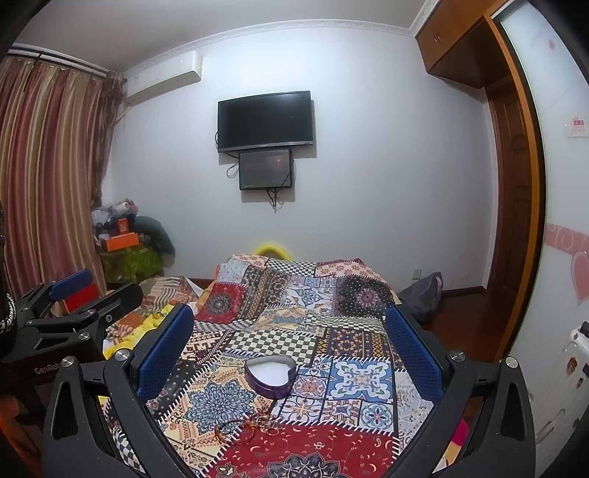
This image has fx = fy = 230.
Question: Tell me which of the spot at (x=145, y=371) and the spot at (x=295, y=118) is more distant from the lens.
Answer: Given the spot at (x=145, y=371) and the spot at (x=295, y=118), the farther one from the lens is the spot at (x=295, y=118).

Question: Find out if the dark bag located at (x=423, y=298) is farther than 3.5 meters from the camera
(Y/N)
Answer: N

Question: In this picture, how far from the camera is the spot at (x=135, y=248)?
Answer: The scene depth at the spot at (x=135, y=248) is 1.52 meters.

